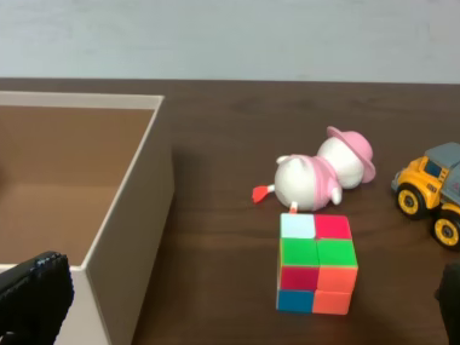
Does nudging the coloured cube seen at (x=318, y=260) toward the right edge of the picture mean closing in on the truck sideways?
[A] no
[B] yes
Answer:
[B] yes
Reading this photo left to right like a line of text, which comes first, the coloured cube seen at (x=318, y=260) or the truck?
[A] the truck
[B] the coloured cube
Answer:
[B] the coloured cube
